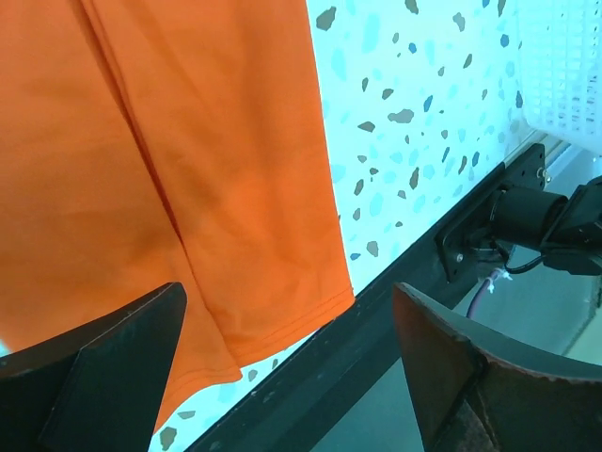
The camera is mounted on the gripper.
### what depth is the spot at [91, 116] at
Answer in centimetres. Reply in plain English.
Seen from the camera, the spot at [91, 116] lies at a depth of 16.7 cm.

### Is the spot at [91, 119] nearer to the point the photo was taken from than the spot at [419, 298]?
No

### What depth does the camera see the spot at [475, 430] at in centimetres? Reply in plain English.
From the viewpoint of this photo, the spot at [475, 430] is 7.8 cm away.

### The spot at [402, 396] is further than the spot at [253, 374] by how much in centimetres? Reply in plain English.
The distance from the camera to the spot at [402, 396] exceeds that to the spot at [253, 374] by 13.4 cm.

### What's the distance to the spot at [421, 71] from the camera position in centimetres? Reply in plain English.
In camera coordinates, the spot at [421, 71] has a depth of 29.9 cm.

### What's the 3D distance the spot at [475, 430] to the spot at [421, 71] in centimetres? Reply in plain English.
The real-world distance between the spot at [475, 430] and the spot at [421, 71] is approximately 28.7 cm.

